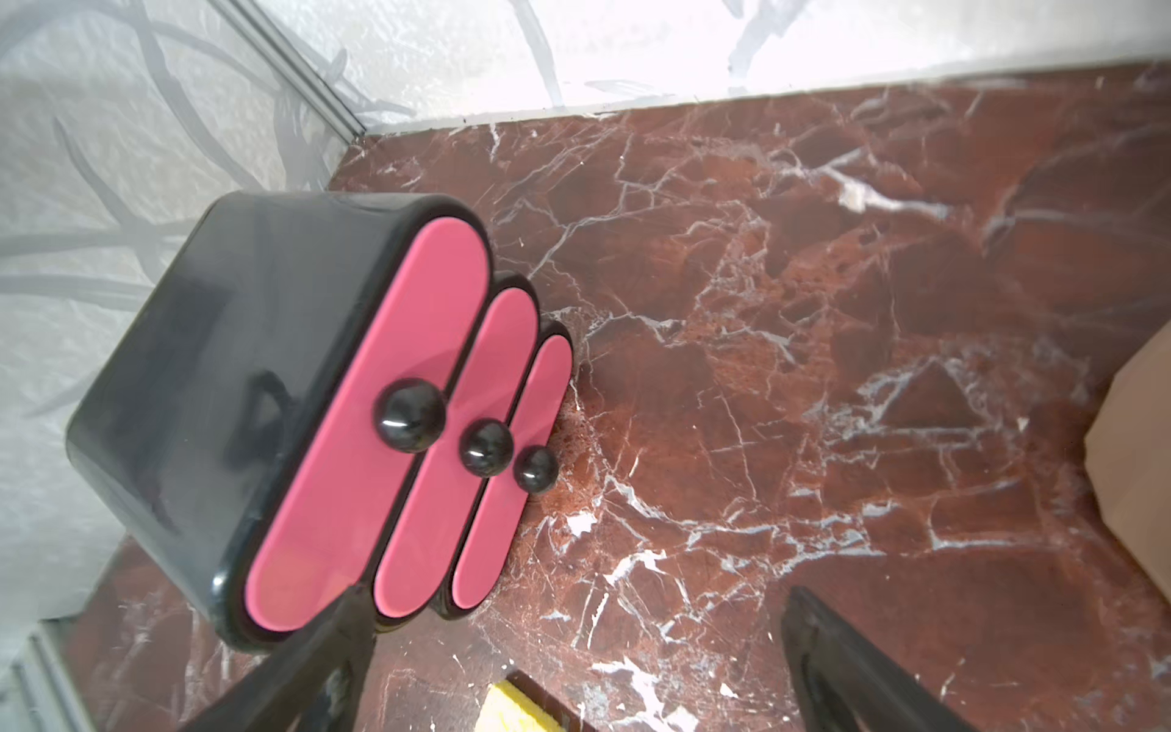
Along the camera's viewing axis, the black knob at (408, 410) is 17.2 cm out.
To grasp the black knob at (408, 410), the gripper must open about 2.9 cm.
